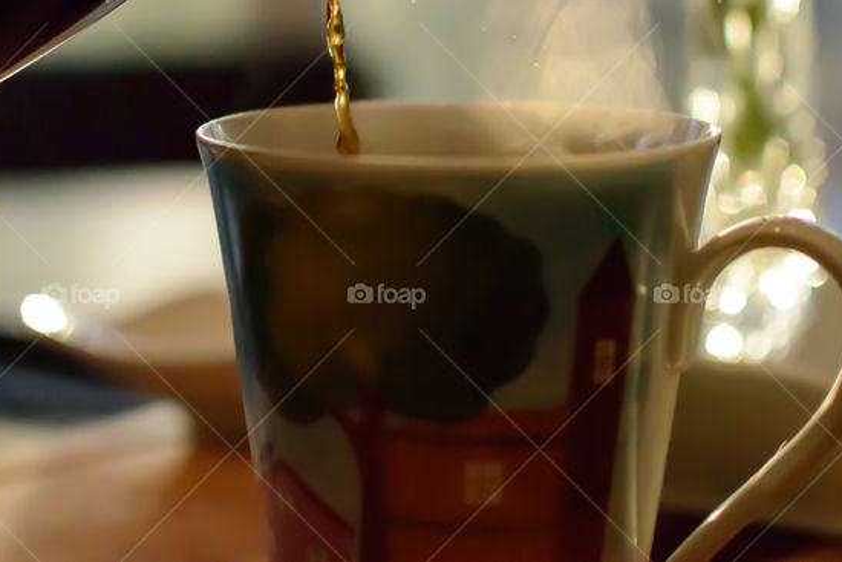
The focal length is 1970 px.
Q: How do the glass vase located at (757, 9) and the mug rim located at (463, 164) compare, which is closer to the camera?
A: When the glass vase located at (757, 9) and the mug rim located at (463, 164) are compared by distance to the camera, the closer is the mug rim.
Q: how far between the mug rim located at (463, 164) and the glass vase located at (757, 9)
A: The distance from the mug rim located at (463, 164) to the glass vase located at (757, 9) is 26.0 centimeters.
